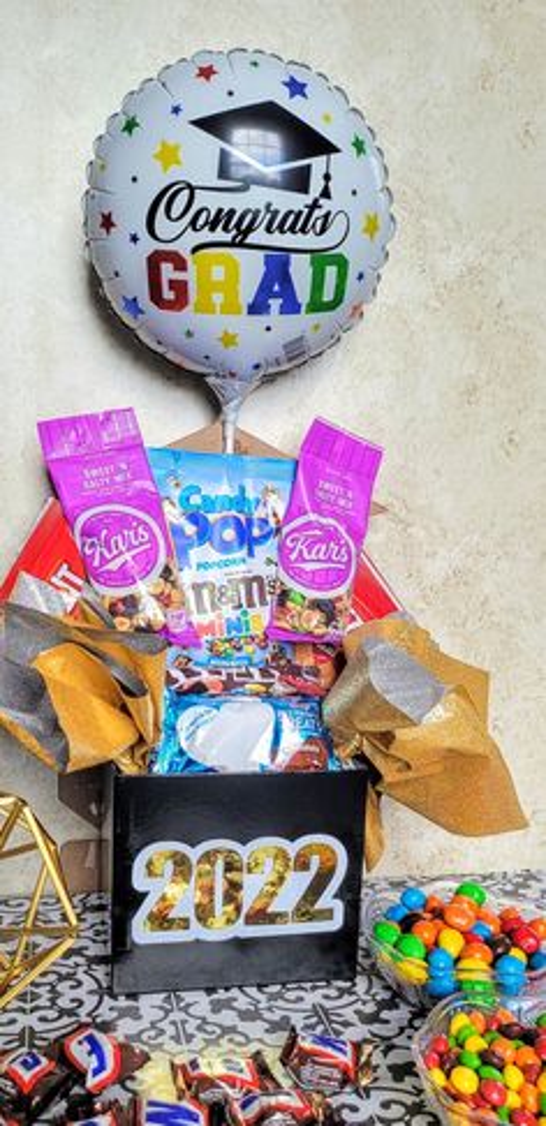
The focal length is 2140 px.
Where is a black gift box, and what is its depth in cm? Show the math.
Pixel: (232, 877)
Opposite edges: (109, 884), (362, 868)
Apparent size = sqrt((362 - 109)^2 + (884 - 868)^2) = 254 px
True size: about 16.9 cm
Distance = focal length * true size / apparent size = 2140 * 16.9 / 254 = 142.4 cm
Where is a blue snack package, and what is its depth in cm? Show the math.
Pixel: (225, 535)
Opposite edges: (214, 454), (241, 643)
Apparent size = sqrt((241 - 214)^2 + (643 - 454)^2) = 191 px
True size: about 13.4 cm
Distance = focal length * true size / apparent size = 2140 * 13.4 / 191 = 150.1 cm
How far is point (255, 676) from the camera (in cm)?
147.3
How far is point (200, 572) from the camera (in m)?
1.488
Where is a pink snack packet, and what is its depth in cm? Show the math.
Pixel: (116, 519)
Opposite edges: (77, 417), (179, 643)
Apparent size = sqrt((179 - 77)^2 + (643 - 417)^2) = 248 px
True size: about 17.0 cm
Distance = focal length * true size / apparent size = 2140 * 17.0 / 248 = 146.7 cm
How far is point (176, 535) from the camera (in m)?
1.484
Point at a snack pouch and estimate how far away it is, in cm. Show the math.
Pixel: (322, 535)
Opposite edges: (304, 639), (343, 431)
Apparent size = sqrt((343 - 304)^2 + (639 - 431)^2) = 212 px
True size: about 14.8 cm
Distance = focal length * true size / apparent size = 2140 * 14.8 / 212 = 149.4 cm
